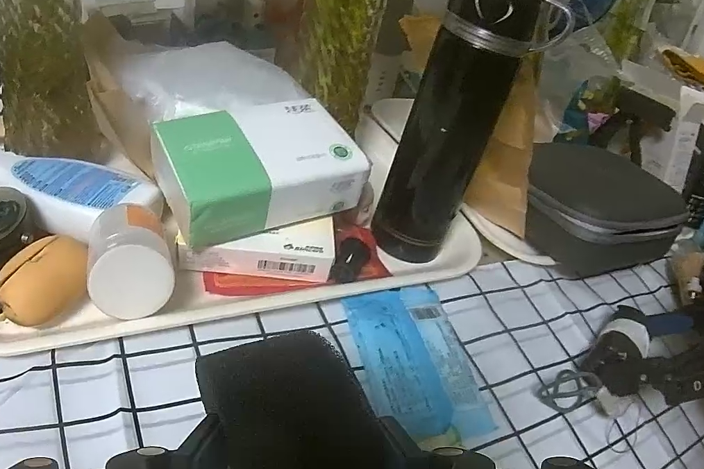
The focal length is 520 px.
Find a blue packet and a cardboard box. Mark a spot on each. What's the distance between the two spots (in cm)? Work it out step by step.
Blue packet: pixel (419, 384), depth ≈ 32.3 cm
Cardboard box: pixel (250, 171), depth ≈ 32.1 cm
Gap in the image plane ≈ 17.4 cm
Depth gap = 32.3 − 32.1 = 0.2 cm
Straight-line distance = √(gap in the image plane² + depth gap²) = √(17.4² + 0.2²) = 17.4 cm
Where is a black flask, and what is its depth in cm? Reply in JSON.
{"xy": [485, 36], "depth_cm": 28.4}
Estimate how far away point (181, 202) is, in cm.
31.1
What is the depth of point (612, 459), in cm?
31.6
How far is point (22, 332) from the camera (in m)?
0.296
